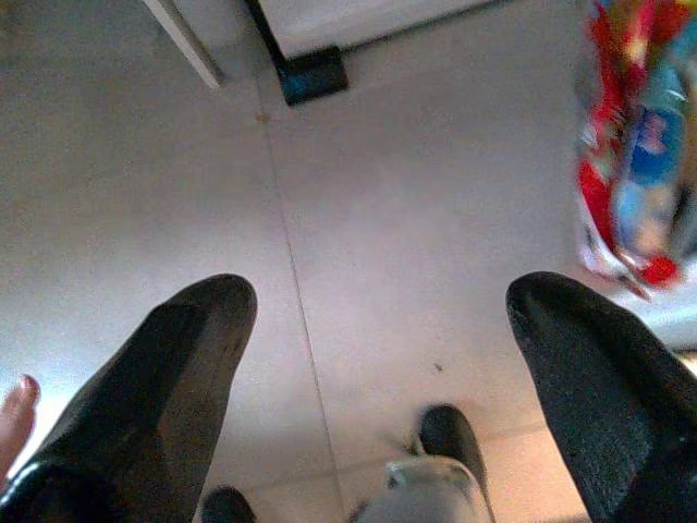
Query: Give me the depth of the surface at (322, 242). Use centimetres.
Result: 70.8
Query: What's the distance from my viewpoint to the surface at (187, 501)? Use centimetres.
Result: 7.0
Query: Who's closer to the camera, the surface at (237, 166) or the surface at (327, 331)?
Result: surface at (327, 331)
